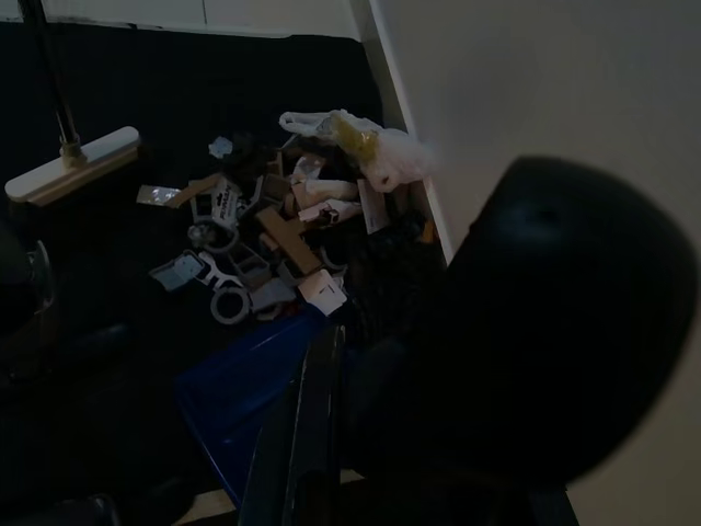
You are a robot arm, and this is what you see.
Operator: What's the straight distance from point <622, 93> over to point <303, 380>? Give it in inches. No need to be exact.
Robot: 18
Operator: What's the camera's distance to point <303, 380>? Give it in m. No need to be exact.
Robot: 0.08
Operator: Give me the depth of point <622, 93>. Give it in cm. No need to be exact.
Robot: 40
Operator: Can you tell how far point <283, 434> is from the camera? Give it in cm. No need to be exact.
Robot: 7
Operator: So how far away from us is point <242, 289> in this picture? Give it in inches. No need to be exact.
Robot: 27
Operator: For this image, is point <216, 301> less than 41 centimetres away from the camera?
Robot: no
